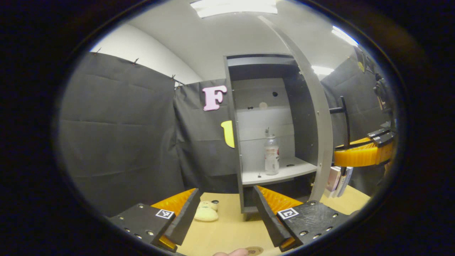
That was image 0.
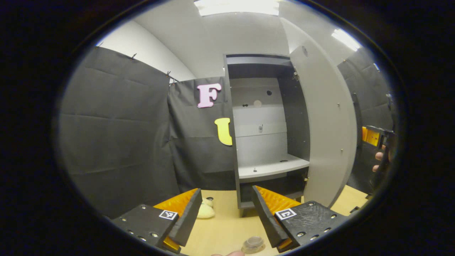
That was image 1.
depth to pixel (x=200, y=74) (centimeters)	298
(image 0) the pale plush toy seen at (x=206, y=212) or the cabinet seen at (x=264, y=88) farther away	cabinet
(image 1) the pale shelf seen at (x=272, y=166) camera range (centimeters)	54
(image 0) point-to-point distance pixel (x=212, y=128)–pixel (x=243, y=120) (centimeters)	51
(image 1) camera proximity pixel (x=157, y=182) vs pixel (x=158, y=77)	pixel (x=157, y=182)
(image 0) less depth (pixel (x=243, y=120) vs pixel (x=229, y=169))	pixel (x=243, y=120)
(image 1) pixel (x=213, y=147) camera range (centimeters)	114
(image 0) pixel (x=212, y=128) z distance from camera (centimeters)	123
